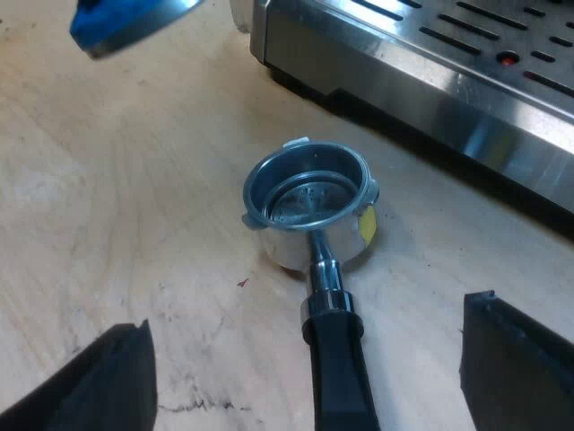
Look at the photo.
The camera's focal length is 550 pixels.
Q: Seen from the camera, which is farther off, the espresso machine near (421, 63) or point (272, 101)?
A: point (272, 101)
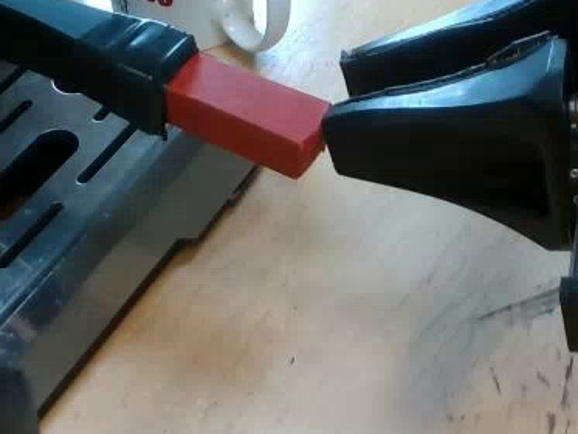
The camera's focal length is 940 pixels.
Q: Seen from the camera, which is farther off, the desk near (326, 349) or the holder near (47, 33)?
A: the desk
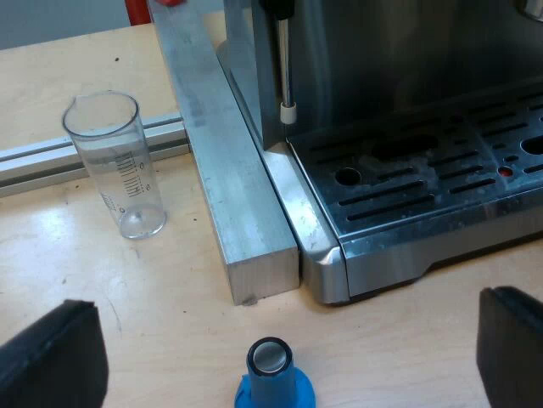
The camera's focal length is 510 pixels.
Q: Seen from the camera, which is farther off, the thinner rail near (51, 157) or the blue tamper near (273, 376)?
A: the thinner rail
